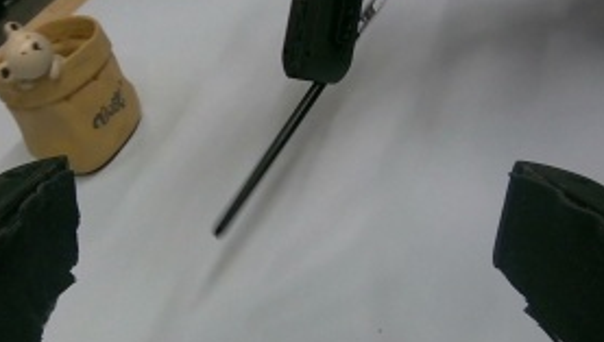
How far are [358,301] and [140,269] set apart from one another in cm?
11.7

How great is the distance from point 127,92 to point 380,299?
0.216 metres

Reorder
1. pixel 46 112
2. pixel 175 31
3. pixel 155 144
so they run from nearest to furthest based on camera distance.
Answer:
1. pixel 46 112
2. pixel 155 144
3. pixel 175 31

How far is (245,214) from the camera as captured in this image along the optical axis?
0.266 meters

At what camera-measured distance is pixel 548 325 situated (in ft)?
0.284

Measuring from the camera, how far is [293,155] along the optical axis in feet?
0.959

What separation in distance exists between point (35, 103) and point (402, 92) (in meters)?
0.229

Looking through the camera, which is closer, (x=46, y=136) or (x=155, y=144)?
(x=46, y=136)

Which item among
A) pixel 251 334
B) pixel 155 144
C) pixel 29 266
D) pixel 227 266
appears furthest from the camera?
pixel 155 144

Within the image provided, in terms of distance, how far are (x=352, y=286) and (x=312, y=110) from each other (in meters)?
0.132

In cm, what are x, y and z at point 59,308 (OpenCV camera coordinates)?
(-12.9, 7.4, 23.9)

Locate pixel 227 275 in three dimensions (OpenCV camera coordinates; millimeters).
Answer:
(-38, 54, 241)

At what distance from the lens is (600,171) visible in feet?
0.843

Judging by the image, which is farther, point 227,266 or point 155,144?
point 155,144

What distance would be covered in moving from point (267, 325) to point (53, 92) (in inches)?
7.13

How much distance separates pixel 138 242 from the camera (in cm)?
26.3

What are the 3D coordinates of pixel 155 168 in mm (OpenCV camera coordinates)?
(-96, -1, 302)

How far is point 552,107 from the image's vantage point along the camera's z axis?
291 mm

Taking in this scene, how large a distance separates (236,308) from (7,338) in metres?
0.168

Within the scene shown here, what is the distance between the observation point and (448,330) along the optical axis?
21.0 centimetres

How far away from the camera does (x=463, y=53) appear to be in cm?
33.7

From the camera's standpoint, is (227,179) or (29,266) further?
(227,179)

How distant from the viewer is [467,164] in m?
0.270
